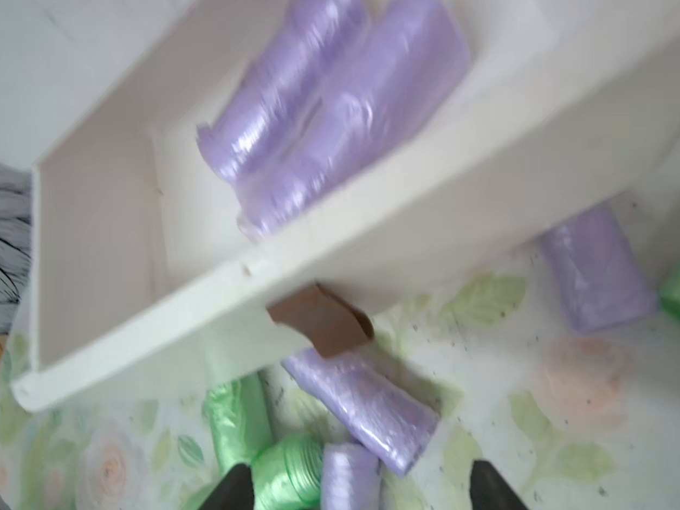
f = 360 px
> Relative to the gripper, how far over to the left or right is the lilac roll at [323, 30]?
1.8 centimeters to the left.
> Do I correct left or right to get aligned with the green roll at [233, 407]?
Left.
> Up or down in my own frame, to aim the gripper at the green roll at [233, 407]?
Down.
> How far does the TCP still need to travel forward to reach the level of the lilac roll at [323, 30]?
Approximately 12.4 centimeters.
